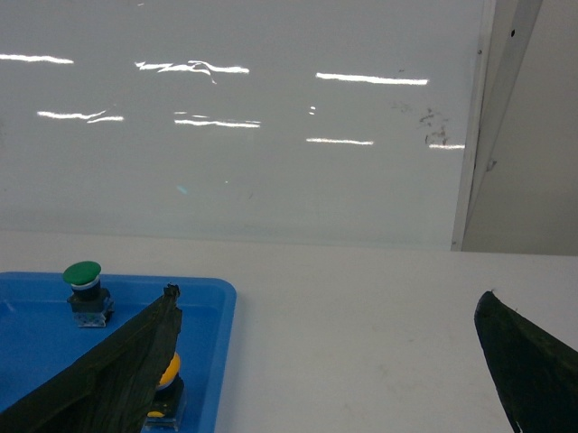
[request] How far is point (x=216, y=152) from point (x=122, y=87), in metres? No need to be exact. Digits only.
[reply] 0.18
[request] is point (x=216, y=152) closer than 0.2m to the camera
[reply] No
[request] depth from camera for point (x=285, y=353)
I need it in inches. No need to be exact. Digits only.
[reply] 16
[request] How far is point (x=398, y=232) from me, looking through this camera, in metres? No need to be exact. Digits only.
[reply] 0.64
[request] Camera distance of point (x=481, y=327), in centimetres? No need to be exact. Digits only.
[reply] 10
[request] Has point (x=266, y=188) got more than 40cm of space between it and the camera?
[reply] Yes
